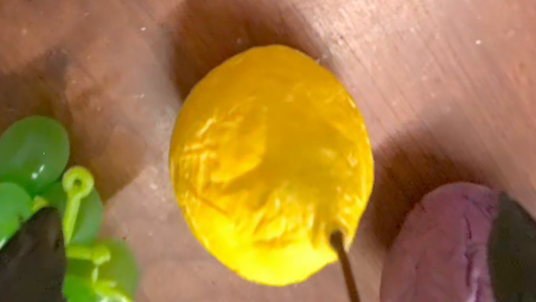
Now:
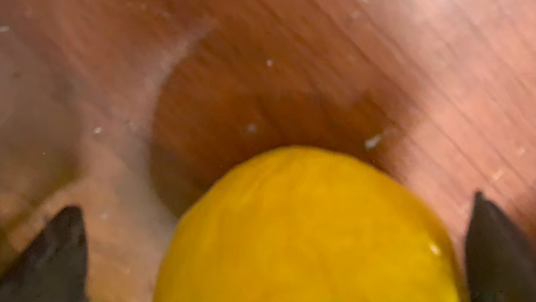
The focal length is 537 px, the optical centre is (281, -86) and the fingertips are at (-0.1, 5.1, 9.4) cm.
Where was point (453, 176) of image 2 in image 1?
[366, 97]
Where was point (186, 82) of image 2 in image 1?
[203, 2]
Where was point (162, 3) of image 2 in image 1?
out of view
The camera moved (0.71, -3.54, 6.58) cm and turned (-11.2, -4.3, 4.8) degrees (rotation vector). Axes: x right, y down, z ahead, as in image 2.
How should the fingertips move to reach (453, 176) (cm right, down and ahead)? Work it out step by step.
Same point in image 1: (366, 97)
Lens distortion: small
Without the rotation = (366, 97) rotated by (11.2, 4.3, -4.8) degrees = (414, -21)
Parallax in y = -21 - 176 = -197 px
Pixels from centre = -21 - (-86) = 65 px
Depth = (focal length * move down - pixels from centre * move ahead) / parallax = (537 * (-3.54) - 65 * 6.58) / (-197) = (-1900.98 - 427.7) / (-197) = -2328.68 / (-197) = 11.8 cm
Right of the camera ≈ 3.8 cm
Down from the camera ≈ 5.4 cm
From the fingertips = (right, down, depth) - fingertips = (3.8, 5.4, 11.8) - (-0.1, 5.1, 9.4) = (3.9, 0.3, 2.4) cm
Between the fingers? no
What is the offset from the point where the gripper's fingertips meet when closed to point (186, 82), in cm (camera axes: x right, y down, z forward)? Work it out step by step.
Same point in image 1: (203, 2)
Lens distortion: small
Without the rotation = (203, 2) rotated by (11.2, 4.3, -4.8) degrees = (248, -100)
Parallax in y = -100 - 82 = -182 px
Pixels from centre = -100 - (-86) = -14 px
Depth = (focal length * move down - pixels from centre * move ahead) / parallax = (537 * (-3.54) - (-14) * 6.58) / (-182) = (-1900.98 - (-92.12)) / (-182) = -1808.86 / (-182) = 9.9 cm
Right of the camera ≈ -1.8 cm
Down from the camera ≈ 2.9 cm
From the fingertips = (right, down, depth) - fingertips = (-1.8, 2.9, 9.9) - (-0.1, 5.1, 9.4) = (-1.7, -2.2, 0.5) cm
Between the fingers? maybe
